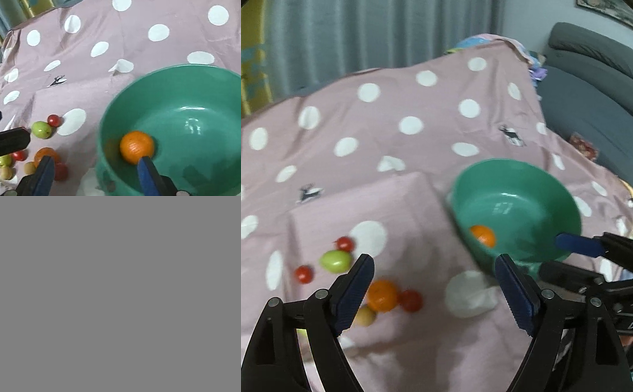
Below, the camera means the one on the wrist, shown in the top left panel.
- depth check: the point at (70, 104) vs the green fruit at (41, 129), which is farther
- the point at (70, 104)
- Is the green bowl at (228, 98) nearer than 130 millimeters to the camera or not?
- no
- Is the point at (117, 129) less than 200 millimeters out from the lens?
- no
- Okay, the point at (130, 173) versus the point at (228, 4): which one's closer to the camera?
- the point at (130, 173)
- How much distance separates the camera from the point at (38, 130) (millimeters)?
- 330 millimeters
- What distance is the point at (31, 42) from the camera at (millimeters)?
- 673 millimeters
